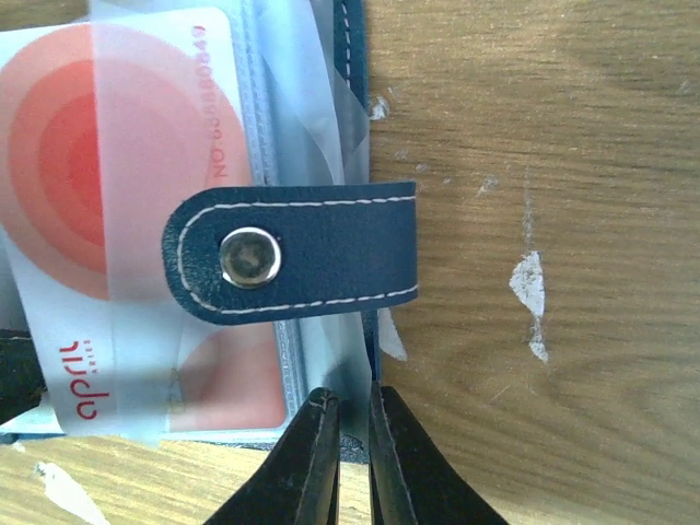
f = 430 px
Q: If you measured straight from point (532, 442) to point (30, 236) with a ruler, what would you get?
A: roughly 4.5 in
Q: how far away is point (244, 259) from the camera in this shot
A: roughly 2.6 in
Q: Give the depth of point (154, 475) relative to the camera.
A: roughly 4.8 in
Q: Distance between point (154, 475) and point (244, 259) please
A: roughly 3.7 in
